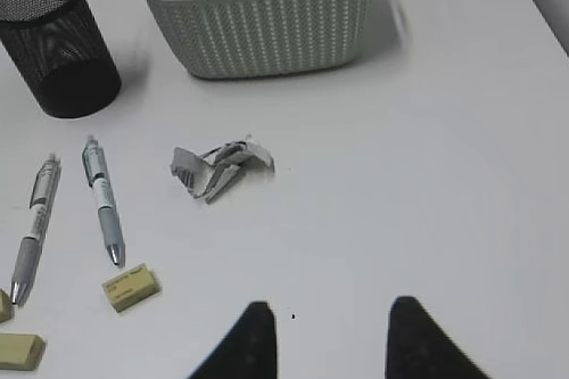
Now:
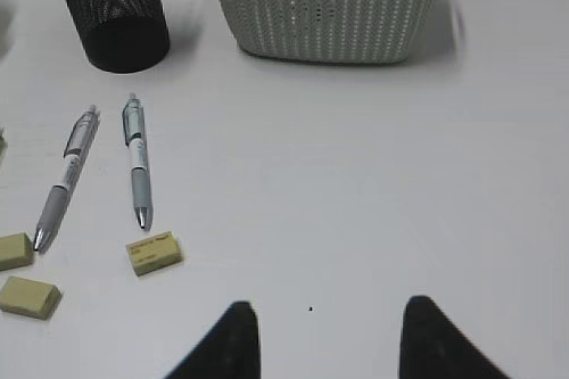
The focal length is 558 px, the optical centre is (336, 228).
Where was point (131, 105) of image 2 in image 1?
[90, 147]
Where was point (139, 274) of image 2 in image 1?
[119, 311]
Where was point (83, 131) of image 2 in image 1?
[46, 180]
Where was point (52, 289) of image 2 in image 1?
[35, 339]
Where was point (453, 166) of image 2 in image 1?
[414, 155]
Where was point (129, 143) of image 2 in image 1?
[92, 185]
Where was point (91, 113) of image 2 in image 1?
[51, 161]
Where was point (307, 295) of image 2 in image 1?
[288, 303]
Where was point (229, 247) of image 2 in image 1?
[204, 270]
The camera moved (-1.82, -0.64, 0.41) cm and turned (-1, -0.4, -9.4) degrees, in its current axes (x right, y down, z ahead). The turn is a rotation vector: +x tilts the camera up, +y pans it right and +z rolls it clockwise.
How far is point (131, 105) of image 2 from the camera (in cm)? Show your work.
Same point in image 1: (90, 147)
Lens distortion: small
With the camera's turn undone = (90, 147) rotated by (1, 0.4, 9.4) degrees = (111, 98)
Parallax in x = 111 − 131 = -20 px
Pixels from centre = 111 − 336 = -225 px
Depth = (focal length × move right − pixels from centre × move ahead) / parallax = (558 × (-1.82) − (-225) × 0.41) / (-20) = (-1015.56 − (-92.25)) / (-20) = -923.31 / (-20) = 46.2 cm
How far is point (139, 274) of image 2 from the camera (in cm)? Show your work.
Same point in image 1: (119, 311)
Lens distortion: small
With the camera's turn undone = (119, 311) rotated by (1, 0.4, 9.4) degrees = (114, 265)
Parallax in x = 114 − 139 = -25 px
Pixels from centre = 114 − 336 = -222 px
Depth = (focal length × move right − pixels from centre × move ahead) / parallax = (558 × (-1.82) − (-222) × 0.41) / (-25) = (-1015.56 − (-91.02)) / (-25) = -924.54 / (-25) = 37.0 cm
